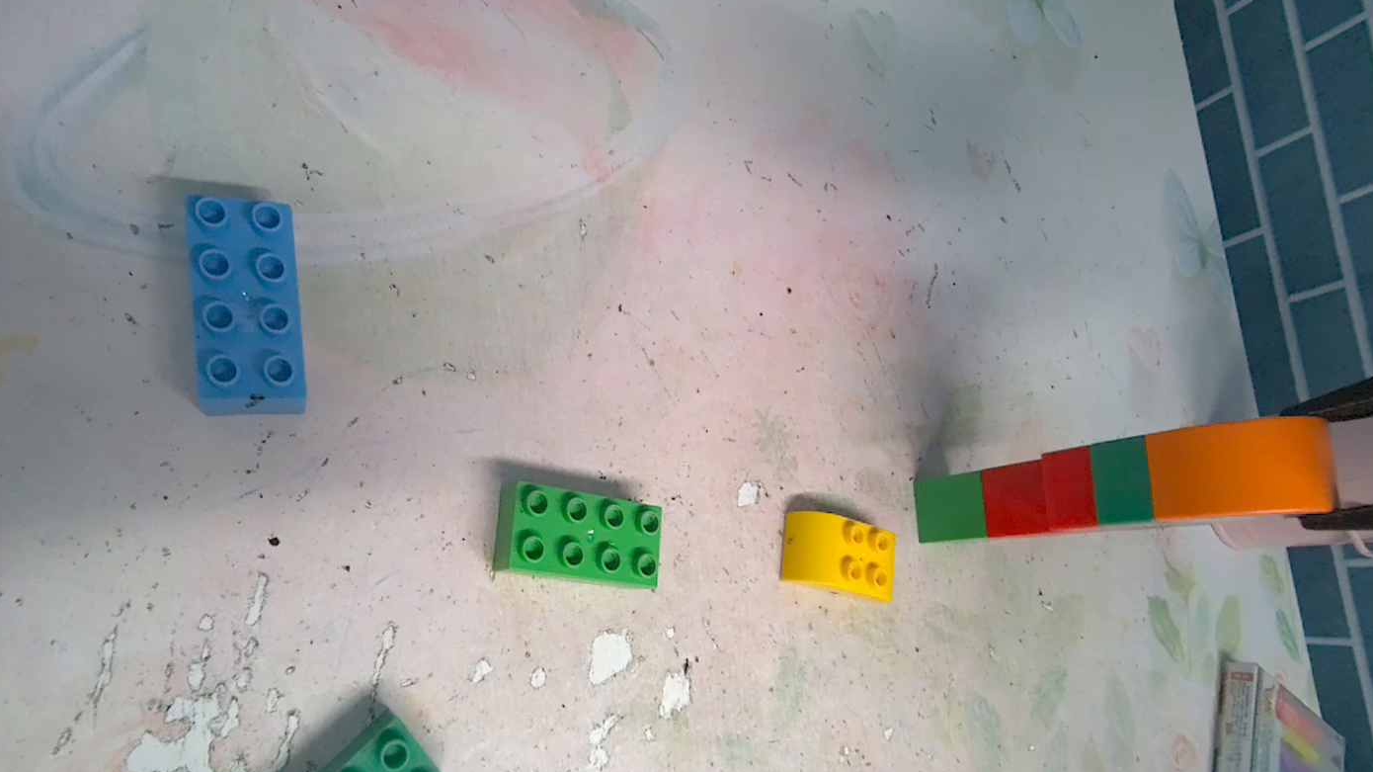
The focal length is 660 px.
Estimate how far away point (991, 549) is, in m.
0.384
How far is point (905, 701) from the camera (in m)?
0.341
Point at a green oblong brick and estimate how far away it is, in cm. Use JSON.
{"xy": [577, 532], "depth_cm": 25.4}
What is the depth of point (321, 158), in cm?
25.0
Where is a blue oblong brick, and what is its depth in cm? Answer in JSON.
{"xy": [247, 303], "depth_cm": 21.5}
